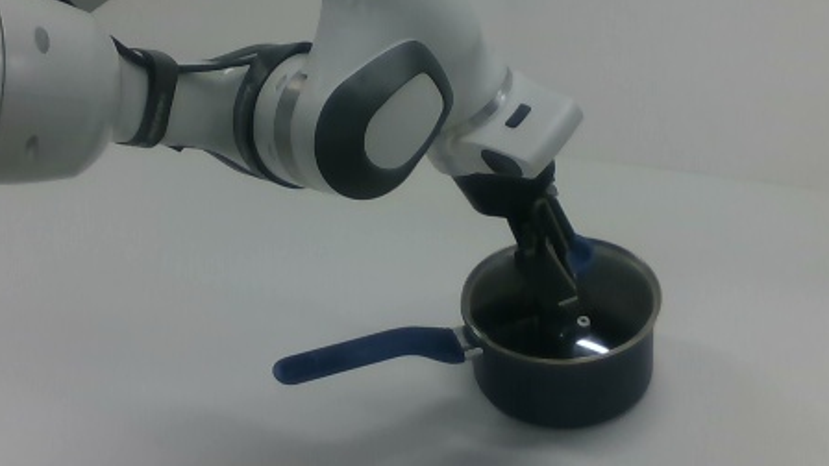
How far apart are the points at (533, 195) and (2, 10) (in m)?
0.43
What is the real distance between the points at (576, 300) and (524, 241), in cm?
7.6
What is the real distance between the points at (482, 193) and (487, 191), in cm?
0.5
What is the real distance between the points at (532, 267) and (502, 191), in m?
0.06
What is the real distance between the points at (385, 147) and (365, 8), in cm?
9.1
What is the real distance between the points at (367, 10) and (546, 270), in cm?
25.5
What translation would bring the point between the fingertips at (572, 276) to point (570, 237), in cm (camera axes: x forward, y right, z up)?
2.6, 0.4, 3.1
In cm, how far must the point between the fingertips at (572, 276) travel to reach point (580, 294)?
5.2
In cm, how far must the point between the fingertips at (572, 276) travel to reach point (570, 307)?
5.7
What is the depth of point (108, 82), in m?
0.61
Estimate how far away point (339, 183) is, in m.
0.73
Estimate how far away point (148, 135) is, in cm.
75.7
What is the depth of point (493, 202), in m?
0.85
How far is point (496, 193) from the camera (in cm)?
84.1
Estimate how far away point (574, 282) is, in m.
0.88
